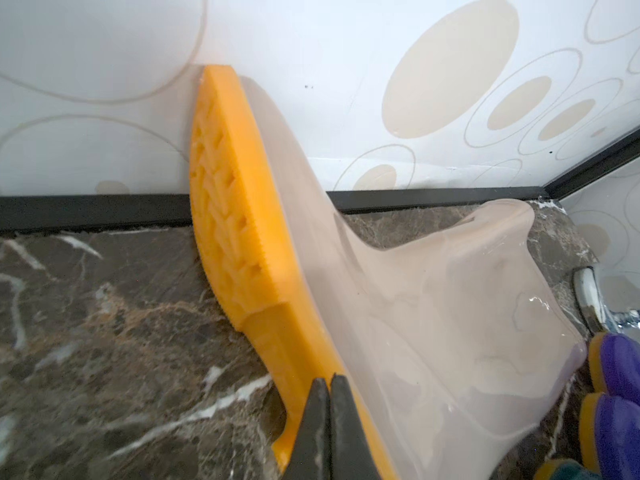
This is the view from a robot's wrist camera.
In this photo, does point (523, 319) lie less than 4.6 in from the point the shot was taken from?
No.
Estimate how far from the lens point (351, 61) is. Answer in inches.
6.5 in.
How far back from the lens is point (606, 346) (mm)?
256 mm.
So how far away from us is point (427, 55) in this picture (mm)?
179 mm.
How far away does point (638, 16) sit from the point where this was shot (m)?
0.202 m.
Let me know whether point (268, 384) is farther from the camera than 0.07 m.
Yes.
